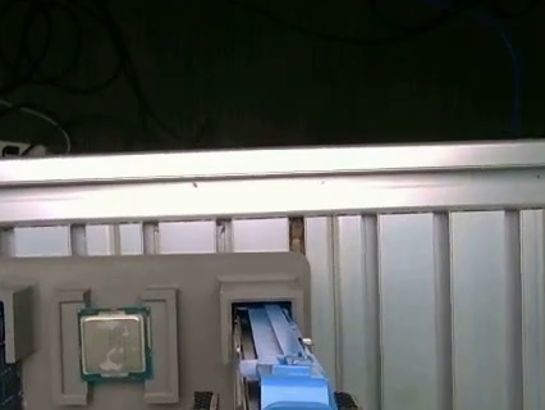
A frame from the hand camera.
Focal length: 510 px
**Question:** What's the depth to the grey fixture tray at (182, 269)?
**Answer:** 267 mm

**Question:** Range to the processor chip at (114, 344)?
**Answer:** 251 mm

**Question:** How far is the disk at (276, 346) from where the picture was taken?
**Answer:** 177 mm

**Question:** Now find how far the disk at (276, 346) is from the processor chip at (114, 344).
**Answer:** 112 mm

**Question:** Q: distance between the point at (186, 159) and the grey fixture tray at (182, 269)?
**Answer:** 60 mm

